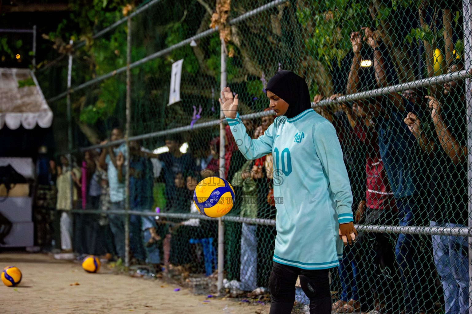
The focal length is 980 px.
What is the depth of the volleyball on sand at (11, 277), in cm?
1333.6
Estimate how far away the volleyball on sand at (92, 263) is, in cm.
1635.9
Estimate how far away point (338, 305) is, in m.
9.680
